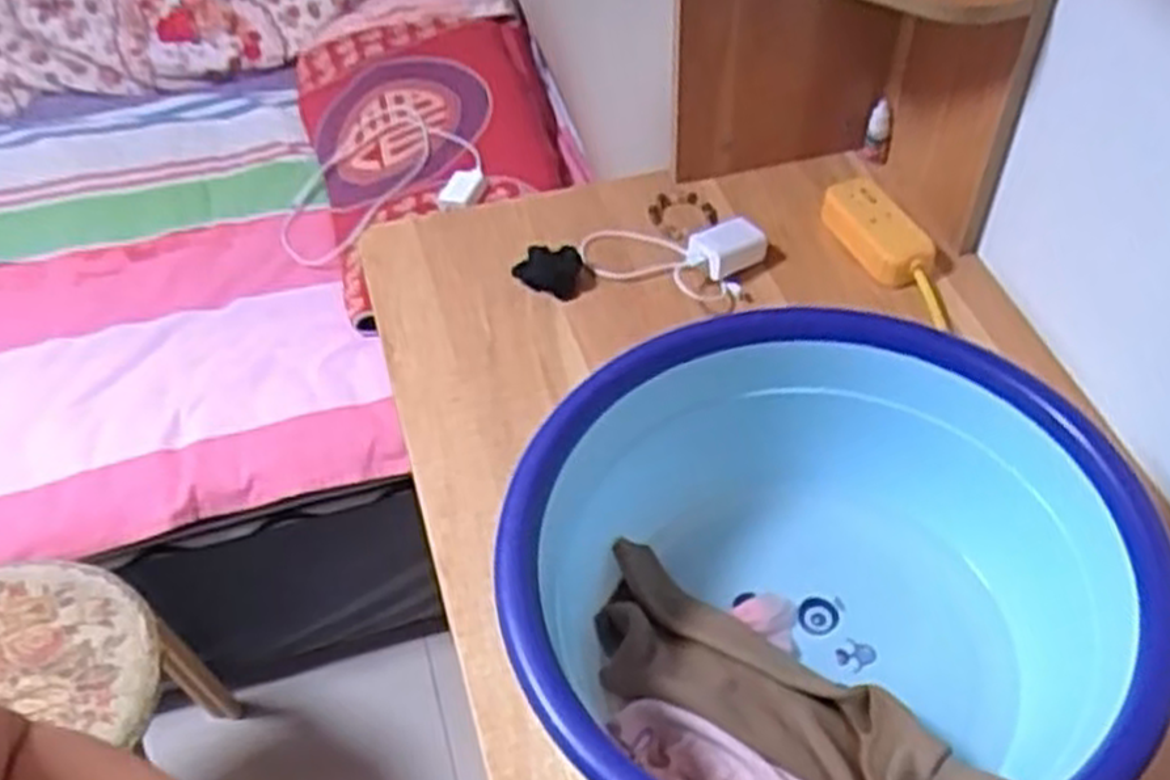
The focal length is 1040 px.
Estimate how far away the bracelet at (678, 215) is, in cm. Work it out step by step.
Opposite edges: (647, 215), (719, 215)
Physical size: about 6.9 cm
Size in the image = 719 - 647 = 72 px
Distance from the camera = focal length * physical size / size in the image = 1040 * 6.9 / 72 = 99.7 cm
